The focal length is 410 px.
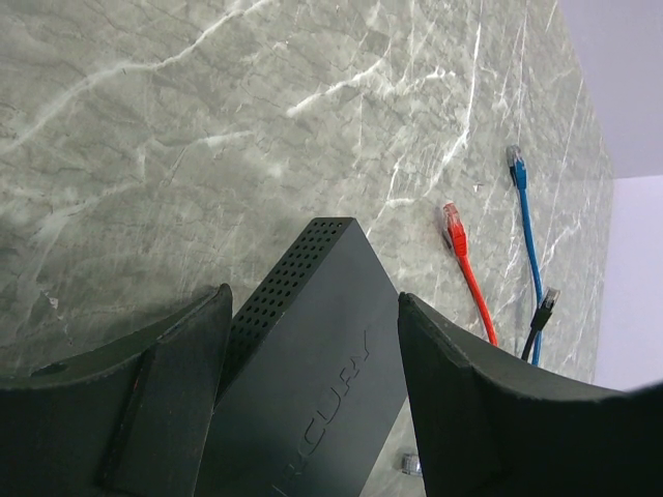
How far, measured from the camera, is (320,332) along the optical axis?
16.1 centimetres

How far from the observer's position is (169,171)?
0.141 meters

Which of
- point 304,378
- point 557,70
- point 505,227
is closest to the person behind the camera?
point 304,378

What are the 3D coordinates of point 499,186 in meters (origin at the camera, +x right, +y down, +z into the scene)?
(0.151, -0.057, 0.359)

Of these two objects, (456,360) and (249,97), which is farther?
(249,97)

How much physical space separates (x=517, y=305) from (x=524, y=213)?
3.65 inches

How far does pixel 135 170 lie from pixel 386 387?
5.68 inches

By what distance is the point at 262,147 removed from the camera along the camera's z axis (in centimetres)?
17.0

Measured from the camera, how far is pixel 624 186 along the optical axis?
813 mm

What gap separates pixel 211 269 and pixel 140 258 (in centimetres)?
2.7

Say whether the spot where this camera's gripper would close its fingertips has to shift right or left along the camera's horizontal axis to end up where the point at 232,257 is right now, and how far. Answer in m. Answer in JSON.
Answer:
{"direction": "left", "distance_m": 0.033}

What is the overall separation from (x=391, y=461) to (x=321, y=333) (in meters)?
0.139

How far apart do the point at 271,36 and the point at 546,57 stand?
1.316 ft

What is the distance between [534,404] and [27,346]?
0.420 ft

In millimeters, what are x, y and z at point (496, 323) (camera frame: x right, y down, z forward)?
(152, 66, 368)

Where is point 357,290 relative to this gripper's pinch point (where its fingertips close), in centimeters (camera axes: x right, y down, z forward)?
(1.8, -0.1, 2.8)

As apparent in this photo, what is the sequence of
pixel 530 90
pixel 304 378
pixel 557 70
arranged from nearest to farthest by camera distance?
pixel 304 378 → pixel 530 90 → pixel 557 70

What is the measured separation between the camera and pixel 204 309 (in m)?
0.119

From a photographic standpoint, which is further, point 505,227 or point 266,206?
point 505,227

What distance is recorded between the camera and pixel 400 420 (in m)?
0.256

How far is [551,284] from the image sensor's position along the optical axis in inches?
19.42

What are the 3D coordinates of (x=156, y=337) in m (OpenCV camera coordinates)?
(-0.041, 0.020, 0.096)

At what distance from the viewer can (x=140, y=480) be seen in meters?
0.081

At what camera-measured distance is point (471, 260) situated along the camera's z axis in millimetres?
324

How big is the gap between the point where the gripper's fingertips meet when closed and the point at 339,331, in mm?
27

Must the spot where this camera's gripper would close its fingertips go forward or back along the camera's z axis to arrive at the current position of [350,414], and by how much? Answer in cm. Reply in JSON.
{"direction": "forward", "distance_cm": 2.7}

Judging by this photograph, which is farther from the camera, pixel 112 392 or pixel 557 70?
pixel 557 70
